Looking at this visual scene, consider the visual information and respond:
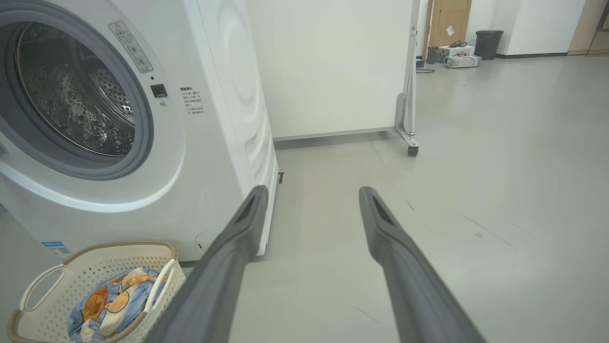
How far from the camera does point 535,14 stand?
192.6cm

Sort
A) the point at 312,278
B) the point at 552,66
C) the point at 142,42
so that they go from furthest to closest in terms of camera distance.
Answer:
the point at 552,66
the point at 312,278
the point at 142,42

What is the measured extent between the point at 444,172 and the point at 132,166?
86.8 cm

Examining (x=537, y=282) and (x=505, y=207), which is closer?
(x=537, y=282)

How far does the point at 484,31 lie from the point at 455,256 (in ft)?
8.443

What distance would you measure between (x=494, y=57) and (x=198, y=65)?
2.858 metres

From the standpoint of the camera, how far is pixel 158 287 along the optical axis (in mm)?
423

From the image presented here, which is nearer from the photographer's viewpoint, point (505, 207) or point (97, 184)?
point (97, 184)

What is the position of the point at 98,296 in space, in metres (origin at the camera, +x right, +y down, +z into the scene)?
(-0.390, 0.244, 0.431)

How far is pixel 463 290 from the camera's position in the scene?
456 mm

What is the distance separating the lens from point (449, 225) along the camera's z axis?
0.596 meters

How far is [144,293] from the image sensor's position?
1.397ft

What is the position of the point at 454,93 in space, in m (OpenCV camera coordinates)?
(0.964, -0.478, 1.477)

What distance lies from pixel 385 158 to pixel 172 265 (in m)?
0.759

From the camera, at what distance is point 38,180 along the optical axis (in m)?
0.449

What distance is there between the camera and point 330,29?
781 mm

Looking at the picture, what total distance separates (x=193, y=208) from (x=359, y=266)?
1.241ft

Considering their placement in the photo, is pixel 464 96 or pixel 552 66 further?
pixel 552 66

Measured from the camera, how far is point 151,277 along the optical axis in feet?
1.532

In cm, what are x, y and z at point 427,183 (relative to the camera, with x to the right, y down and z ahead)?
(40.0, 4.6, 75.0)

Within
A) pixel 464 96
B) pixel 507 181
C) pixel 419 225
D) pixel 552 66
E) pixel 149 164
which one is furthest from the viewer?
pixel 552 66

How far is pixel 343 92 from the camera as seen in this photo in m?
0.893

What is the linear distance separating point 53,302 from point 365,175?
32.97 inches
